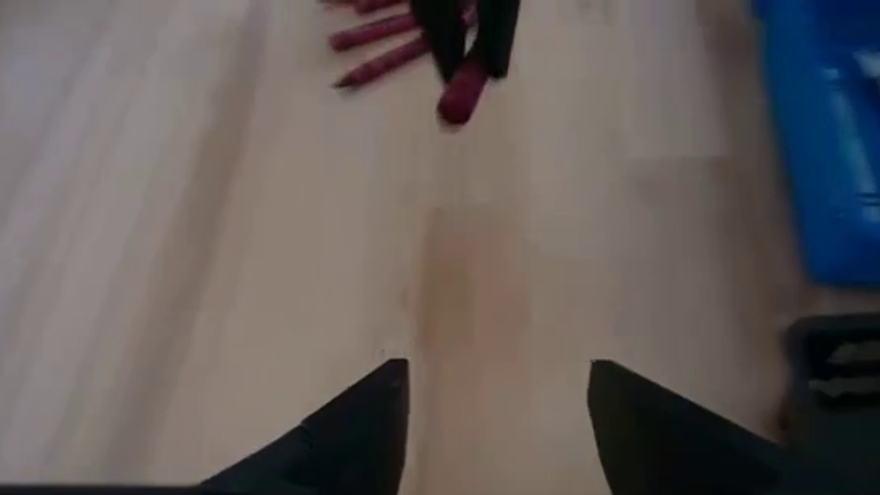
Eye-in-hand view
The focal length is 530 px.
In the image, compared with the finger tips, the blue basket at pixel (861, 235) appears higher.
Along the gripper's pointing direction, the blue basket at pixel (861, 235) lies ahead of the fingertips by 2 inches.
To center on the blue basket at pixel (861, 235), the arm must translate right.
